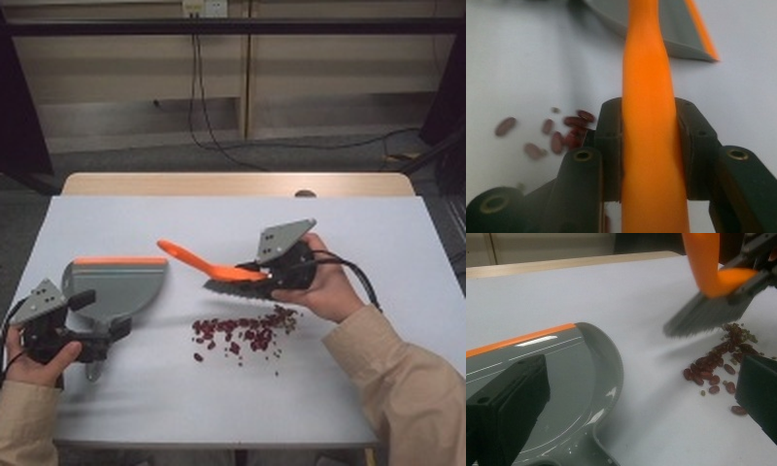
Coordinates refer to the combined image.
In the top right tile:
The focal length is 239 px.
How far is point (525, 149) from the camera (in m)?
0.168
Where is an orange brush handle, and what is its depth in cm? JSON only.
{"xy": [651, 137], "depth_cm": 8.1}
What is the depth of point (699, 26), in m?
0.274
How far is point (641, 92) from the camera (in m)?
0.087
